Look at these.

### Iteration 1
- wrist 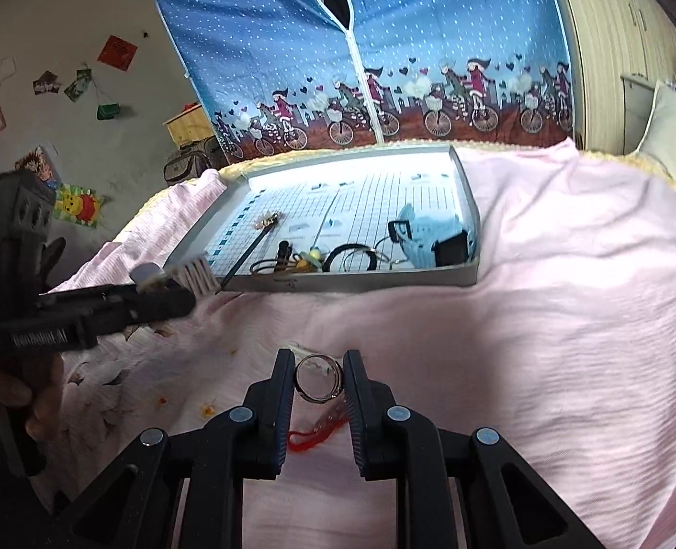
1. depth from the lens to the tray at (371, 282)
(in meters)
0.235
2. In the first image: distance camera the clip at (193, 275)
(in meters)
0.193
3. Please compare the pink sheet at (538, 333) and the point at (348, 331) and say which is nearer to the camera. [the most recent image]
pink sheet at (538, 333)

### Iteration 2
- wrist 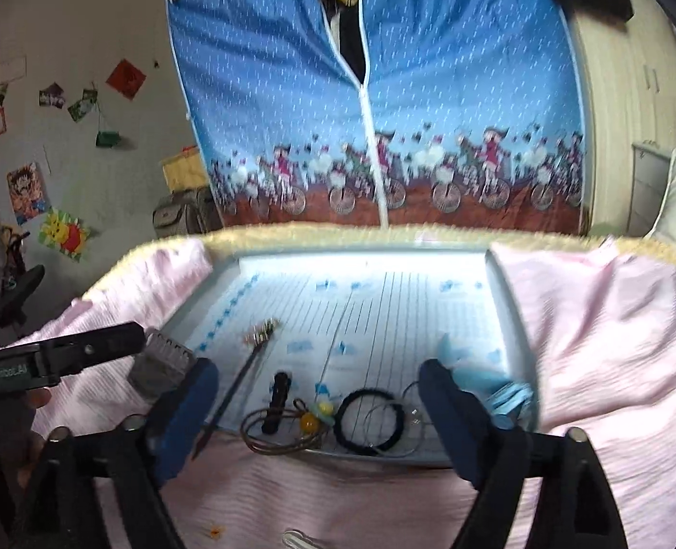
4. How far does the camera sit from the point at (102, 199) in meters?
1.590
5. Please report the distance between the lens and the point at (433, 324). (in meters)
0.271

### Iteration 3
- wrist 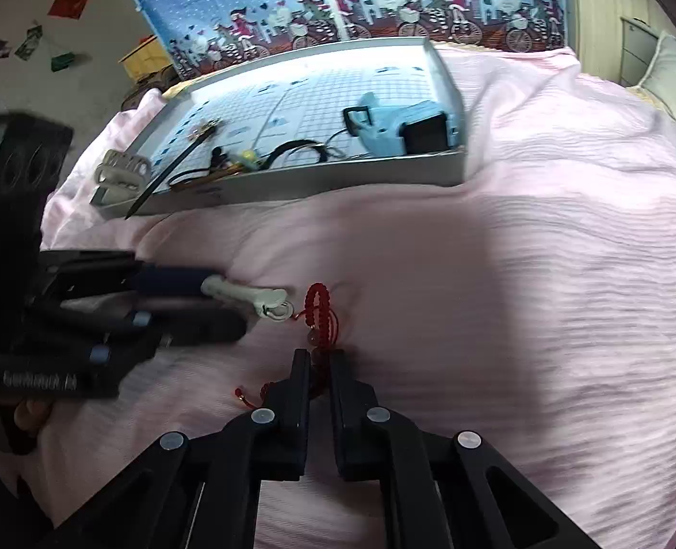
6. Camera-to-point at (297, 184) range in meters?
0.169
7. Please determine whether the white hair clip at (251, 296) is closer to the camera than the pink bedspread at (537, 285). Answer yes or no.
No.
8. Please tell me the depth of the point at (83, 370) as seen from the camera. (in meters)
0.063
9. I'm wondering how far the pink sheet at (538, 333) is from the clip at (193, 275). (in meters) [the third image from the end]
0.250
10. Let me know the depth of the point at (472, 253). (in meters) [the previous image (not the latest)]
0.326
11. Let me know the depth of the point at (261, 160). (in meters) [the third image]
0.218
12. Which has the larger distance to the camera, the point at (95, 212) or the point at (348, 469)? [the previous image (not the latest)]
point at (95, 212)
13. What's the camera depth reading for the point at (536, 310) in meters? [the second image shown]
0.249
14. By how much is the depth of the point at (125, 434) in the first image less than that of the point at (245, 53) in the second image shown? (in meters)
0.694
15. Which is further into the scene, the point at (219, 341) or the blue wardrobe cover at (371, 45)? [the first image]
blue wardrobe cover at (371, 45)
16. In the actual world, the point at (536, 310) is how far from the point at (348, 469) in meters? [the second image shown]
0.232
